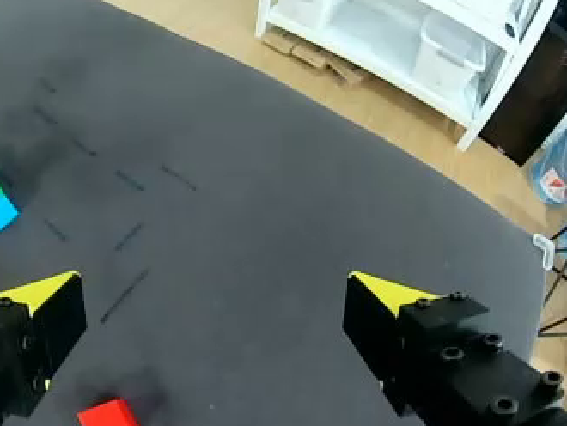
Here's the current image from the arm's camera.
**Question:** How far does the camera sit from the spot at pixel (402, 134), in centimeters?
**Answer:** 142.3cm.

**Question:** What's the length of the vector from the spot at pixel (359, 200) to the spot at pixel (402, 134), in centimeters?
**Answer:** 118.5cm.

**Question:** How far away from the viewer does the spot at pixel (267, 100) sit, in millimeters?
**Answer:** 402mm.

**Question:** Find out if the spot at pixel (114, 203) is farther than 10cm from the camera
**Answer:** Yes.

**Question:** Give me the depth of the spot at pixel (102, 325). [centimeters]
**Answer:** 25.2cm.

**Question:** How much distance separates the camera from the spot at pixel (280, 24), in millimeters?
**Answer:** 1484mm.

